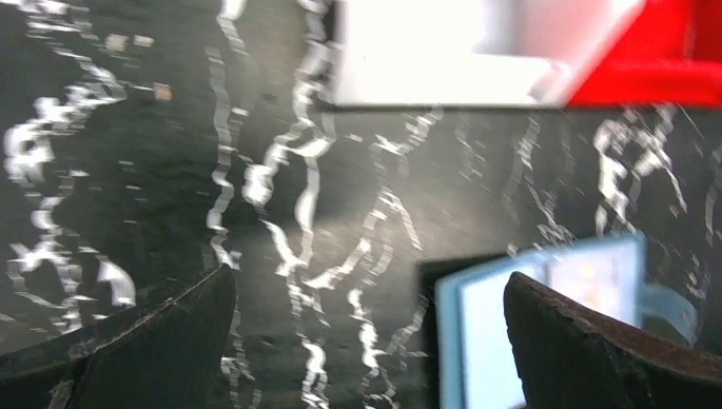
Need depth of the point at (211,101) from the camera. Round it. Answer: 9in
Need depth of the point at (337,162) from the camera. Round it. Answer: 10in
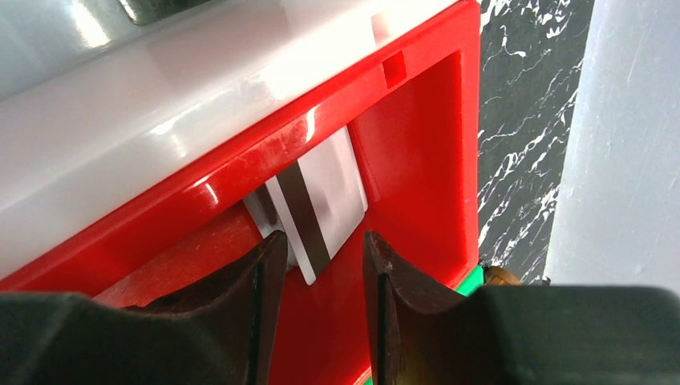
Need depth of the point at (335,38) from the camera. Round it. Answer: 3in
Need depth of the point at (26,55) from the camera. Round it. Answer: 4in
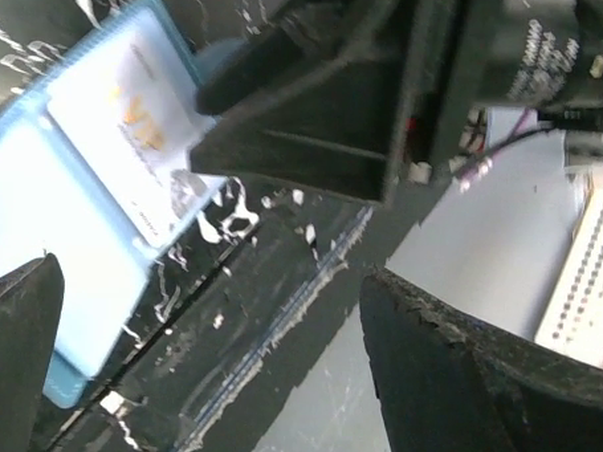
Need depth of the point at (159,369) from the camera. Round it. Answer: 12in
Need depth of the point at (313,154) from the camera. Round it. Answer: 9in
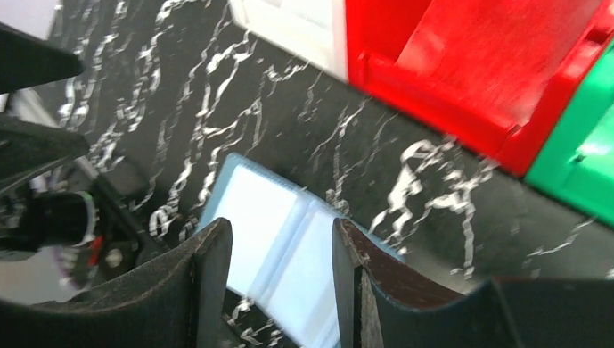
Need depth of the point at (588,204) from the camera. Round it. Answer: 7in
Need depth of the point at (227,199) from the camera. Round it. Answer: 12in
